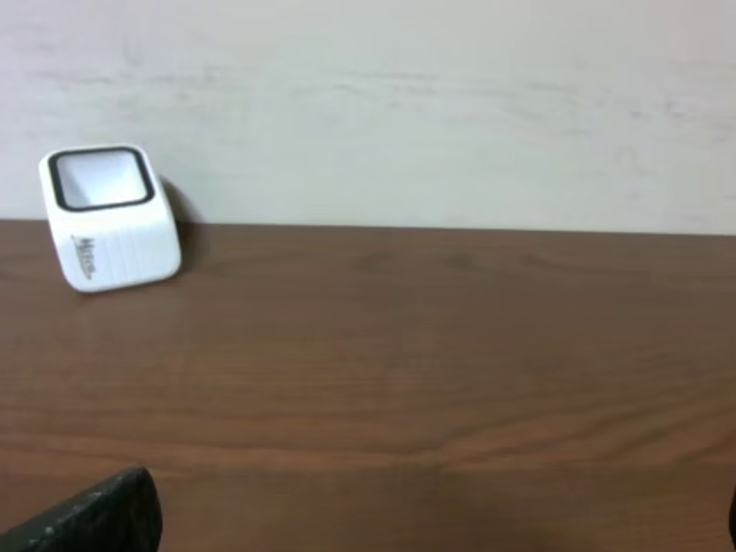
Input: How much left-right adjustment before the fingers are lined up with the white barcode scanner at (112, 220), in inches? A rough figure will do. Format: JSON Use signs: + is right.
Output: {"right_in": -10}
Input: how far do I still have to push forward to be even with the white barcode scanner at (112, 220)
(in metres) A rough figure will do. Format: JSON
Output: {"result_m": 0.36}
